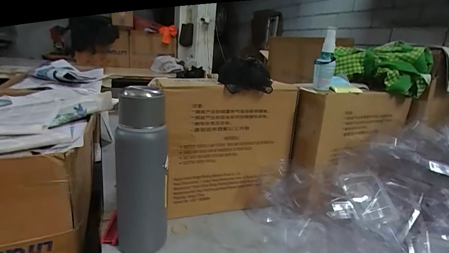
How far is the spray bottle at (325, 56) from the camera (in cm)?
54.9
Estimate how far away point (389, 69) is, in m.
0.588
